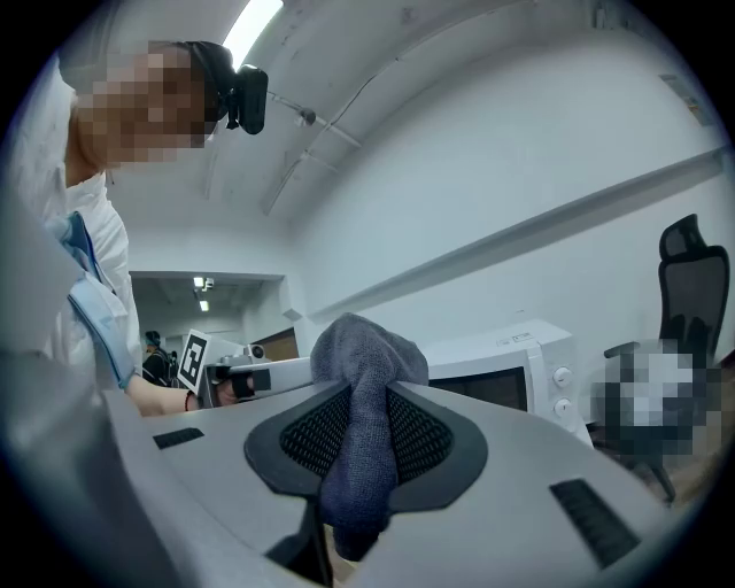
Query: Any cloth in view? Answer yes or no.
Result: Yes.
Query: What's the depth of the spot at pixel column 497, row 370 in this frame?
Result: About 30.8 cm.
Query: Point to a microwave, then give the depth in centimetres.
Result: column 505, row 369, 29.6 cm
